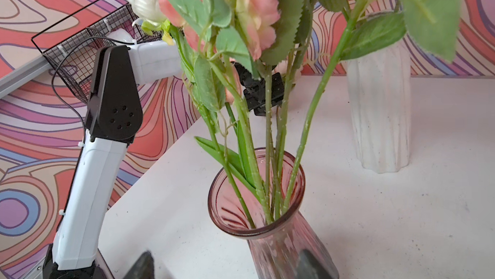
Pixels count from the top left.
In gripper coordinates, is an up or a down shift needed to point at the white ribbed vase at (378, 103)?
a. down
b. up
a
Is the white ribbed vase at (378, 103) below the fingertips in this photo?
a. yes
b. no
b
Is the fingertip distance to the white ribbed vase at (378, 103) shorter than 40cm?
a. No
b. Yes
b
